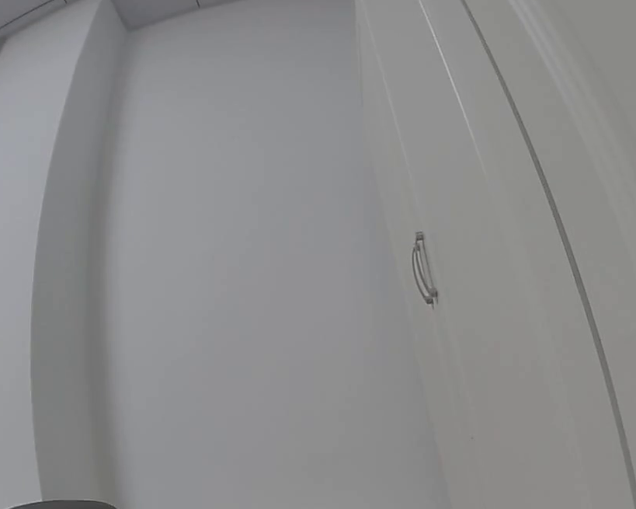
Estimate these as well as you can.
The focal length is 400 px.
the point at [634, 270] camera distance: 0.14 metres
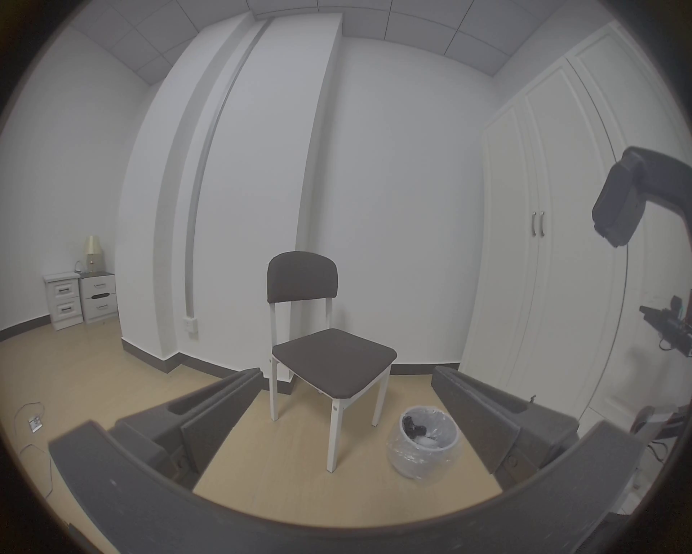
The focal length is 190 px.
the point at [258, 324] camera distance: 0.90 metres
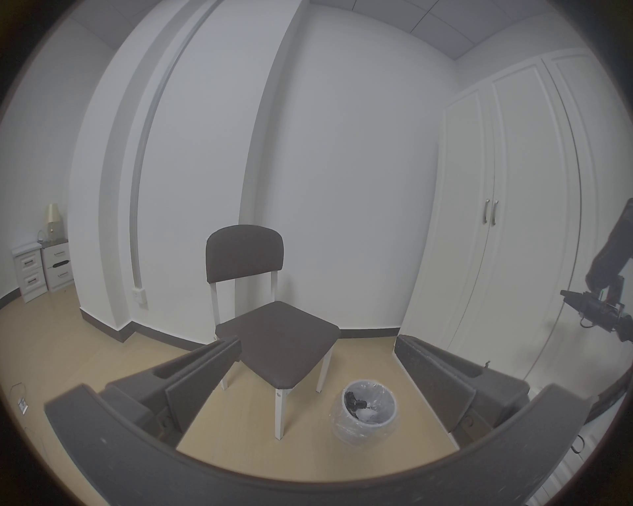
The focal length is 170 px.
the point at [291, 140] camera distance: 0.90 metres
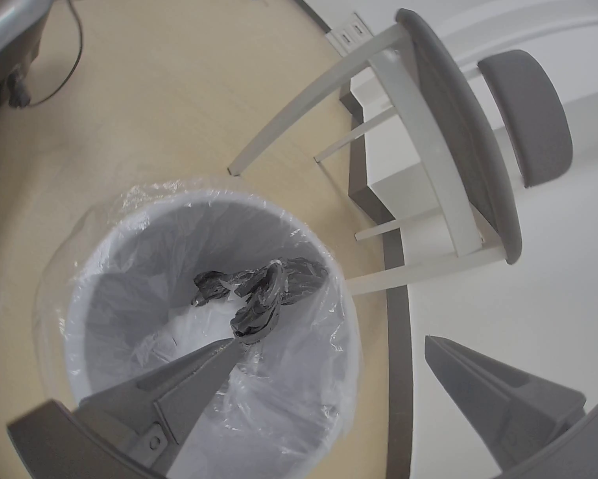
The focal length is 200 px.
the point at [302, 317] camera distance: 0.21 metres
